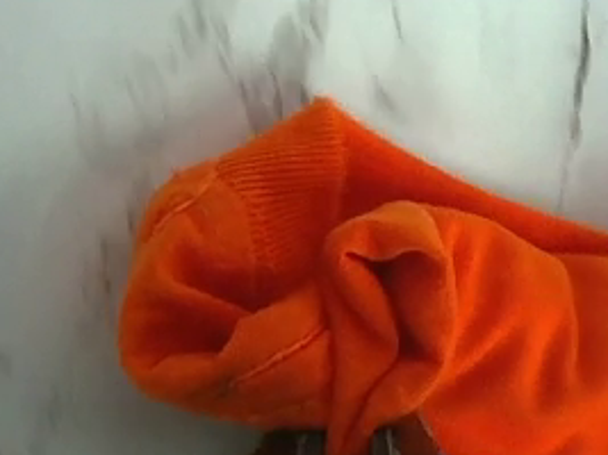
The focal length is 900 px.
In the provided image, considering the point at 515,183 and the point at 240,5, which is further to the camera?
the point at 515,183

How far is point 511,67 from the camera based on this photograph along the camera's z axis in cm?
17.4

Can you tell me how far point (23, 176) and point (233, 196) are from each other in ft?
0.092

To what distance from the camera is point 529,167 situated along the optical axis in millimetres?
180

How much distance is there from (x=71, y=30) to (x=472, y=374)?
3.13 inches

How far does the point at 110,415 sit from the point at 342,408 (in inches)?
1.43

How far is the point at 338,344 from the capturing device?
0.123 metres

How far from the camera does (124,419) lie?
13.5 centimetres

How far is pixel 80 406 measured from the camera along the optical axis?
0.130 metres

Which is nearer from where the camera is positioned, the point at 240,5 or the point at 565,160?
the point at 240,5

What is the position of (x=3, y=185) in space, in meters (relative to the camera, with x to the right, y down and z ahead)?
(-0.040, -0.005, 0.121)

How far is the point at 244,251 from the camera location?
12.6cm

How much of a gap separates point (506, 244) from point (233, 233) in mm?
48

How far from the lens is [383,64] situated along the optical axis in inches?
6.14

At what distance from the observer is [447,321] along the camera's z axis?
0.129 meters

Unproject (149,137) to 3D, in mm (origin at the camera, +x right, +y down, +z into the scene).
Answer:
(-22, -13, 132)

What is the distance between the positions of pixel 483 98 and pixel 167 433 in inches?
3.36

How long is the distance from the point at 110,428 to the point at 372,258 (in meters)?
0.047

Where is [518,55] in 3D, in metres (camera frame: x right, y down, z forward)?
(0.042, -0.033, 0.175)

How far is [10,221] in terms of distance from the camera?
0.122 meters

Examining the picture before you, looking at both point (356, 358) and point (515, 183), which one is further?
point (515, 183)
